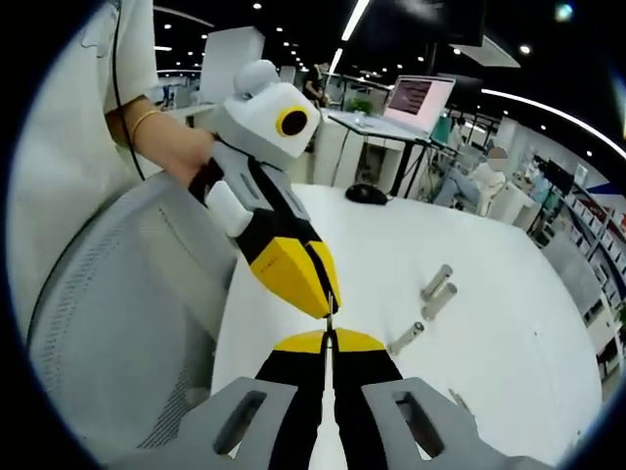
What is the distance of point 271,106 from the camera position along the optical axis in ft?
0.389

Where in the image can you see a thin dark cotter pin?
[330,317]

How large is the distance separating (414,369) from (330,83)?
5353 mm

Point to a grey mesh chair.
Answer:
(128, 324)

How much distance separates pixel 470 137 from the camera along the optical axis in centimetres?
404.5

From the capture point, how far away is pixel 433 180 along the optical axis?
89.74 inches

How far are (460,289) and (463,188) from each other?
193.4 centimetres

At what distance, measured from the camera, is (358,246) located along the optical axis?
36.3cm

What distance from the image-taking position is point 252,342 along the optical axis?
0.653ft

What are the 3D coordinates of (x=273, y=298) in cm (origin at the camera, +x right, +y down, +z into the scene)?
(-6.4, 7.6, 25.1)

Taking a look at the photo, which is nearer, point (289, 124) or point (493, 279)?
point (289, 124)

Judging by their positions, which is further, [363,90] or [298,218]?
[363,90]

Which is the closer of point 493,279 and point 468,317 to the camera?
point 468,317

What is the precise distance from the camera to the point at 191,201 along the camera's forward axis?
0.212 meters

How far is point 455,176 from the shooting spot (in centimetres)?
176.1

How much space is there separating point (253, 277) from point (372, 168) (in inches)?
100.22

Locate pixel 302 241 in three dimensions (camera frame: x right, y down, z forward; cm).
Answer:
(-1.4, 0.2, 13.6)

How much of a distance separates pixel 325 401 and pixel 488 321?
0.310 meters

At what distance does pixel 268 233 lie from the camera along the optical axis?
106mm
